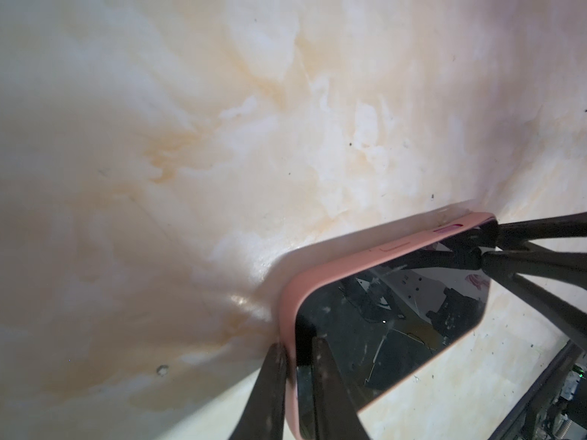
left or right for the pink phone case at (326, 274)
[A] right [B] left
[A]
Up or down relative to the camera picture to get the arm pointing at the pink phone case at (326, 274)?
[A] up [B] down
[A]
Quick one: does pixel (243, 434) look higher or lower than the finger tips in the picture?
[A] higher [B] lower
[B]
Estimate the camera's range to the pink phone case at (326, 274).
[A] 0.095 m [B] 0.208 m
[A]
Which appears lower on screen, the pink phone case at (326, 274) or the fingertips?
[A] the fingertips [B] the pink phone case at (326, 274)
[A]
